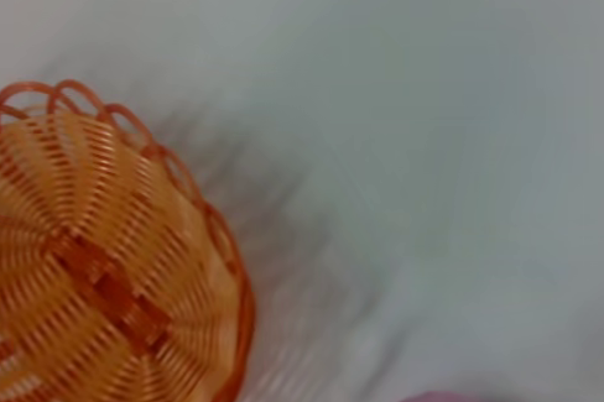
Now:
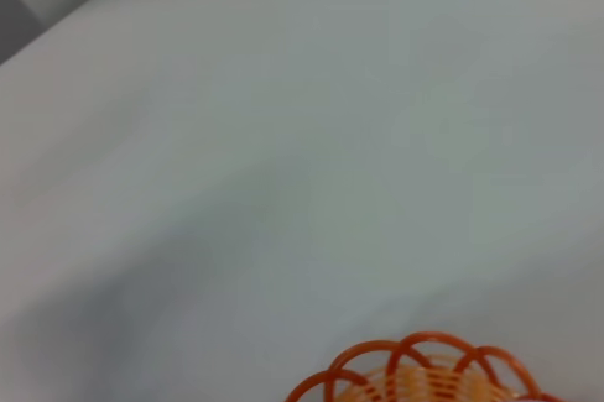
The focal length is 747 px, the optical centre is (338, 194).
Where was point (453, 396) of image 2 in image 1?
[56, 137]
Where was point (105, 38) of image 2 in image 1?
out of view
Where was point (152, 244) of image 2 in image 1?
out of view
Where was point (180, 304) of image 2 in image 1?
out of view
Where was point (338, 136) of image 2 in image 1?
out of view
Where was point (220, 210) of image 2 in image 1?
out of view
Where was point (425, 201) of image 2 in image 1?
out of view
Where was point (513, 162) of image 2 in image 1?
out of view
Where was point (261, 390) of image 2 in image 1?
out of view
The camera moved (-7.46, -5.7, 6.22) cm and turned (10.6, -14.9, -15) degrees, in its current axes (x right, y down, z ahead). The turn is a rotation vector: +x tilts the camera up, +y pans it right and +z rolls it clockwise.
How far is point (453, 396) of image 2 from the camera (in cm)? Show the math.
Same point in image 1: (56, 137)
Lens distortion: small
Corrected for the turn = (56, 137) rotated by (-10.6, 14.9, 15) degrees = (266, 232)
Shift in x = 266 − 453 = -187 px
Pixels from centre = 266 − 338 = -72 px
Depth = (focal length × move right − pixels from centre × move ahead) / shift = (747 × (-7.46) − (-72) × 6.22) / (-187) = (-5572.62 − (-447.84)) / (-187) = -5124.78 / (-187) = 27.4 cm
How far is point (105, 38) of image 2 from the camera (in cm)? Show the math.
Same point in image 1: out of view, so can't triangulate
Depth ≈ 58.1 cm
